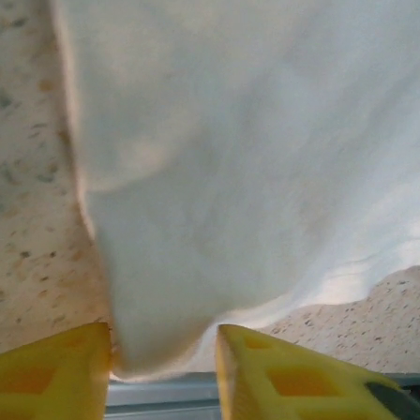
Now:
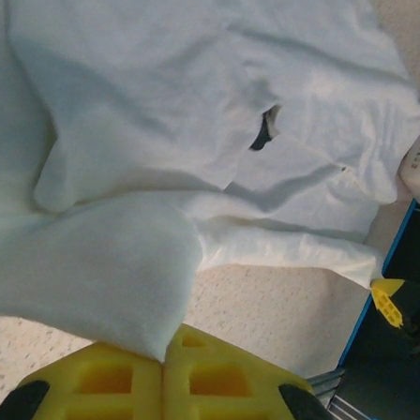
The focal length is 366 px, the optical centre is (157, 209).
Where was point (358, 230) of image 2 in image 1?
out of view
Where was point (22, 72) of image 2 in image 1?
out of view
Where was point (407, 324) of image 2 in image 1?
out of view
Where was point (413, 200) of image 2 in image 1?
out of view
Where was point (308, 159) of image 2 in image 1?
out of view
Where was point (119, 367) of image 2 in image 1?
on the gripper
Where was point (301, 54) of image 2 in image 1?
out of view
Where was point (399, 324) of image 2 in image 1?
out of view
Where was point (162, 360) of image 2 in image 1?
on the gripper
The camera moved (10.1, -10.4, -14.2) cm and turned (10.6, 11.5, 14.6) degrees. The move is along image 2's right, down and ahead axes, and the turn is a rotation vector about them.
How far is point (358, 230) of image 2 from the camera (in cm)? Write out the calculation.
In image 1: out of view, so can't triangulate
Depth ≈ 54.8 cm
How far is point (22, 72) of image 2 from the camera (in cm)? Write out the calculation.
In image 1: out of view, so can't triangulate
Depth ≈ 17.9 cm
